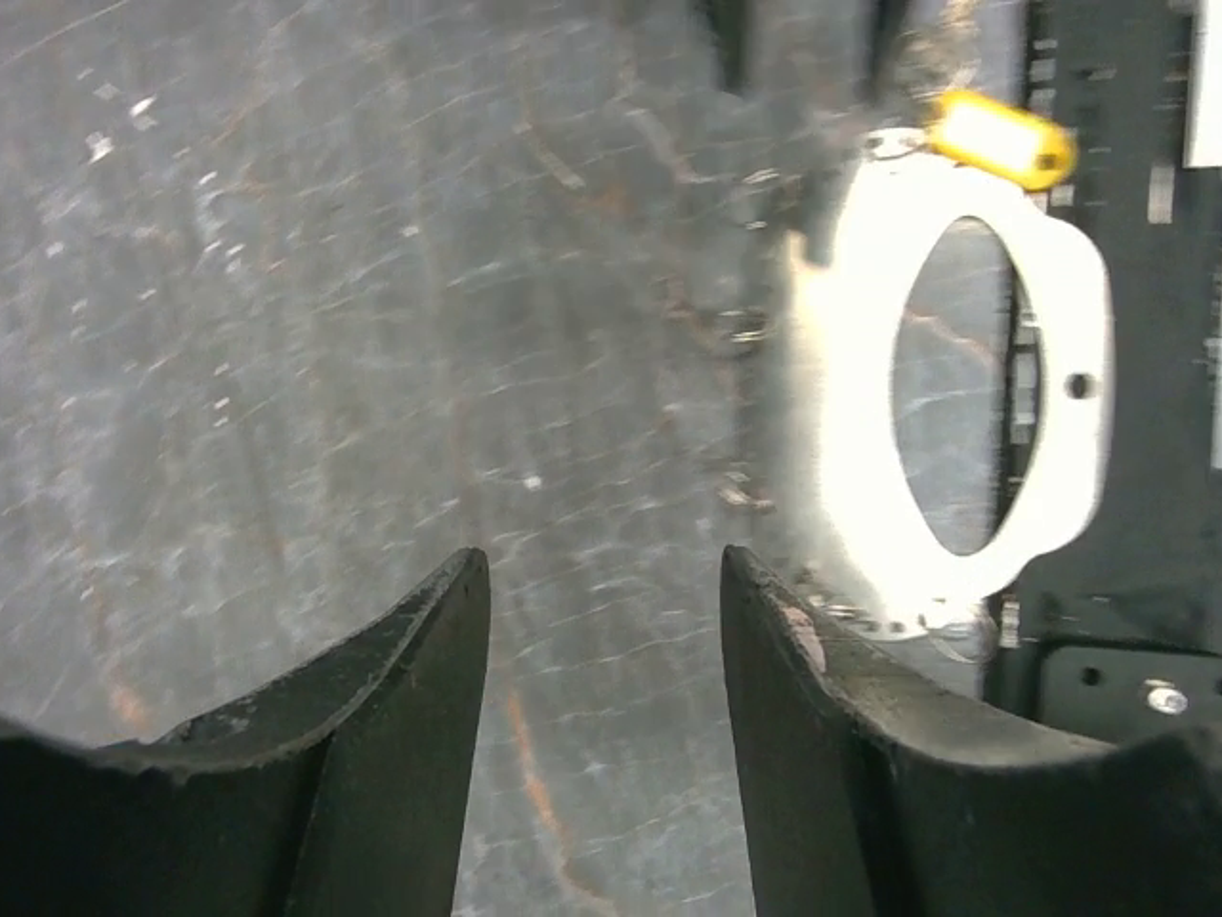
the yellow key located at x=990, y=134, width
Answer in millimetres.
21 millimetres
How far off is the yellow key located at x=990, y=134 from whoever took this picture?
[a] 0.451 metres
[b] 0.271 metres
b
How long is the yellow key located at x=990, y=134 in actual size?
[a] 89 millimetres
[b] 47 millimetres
b
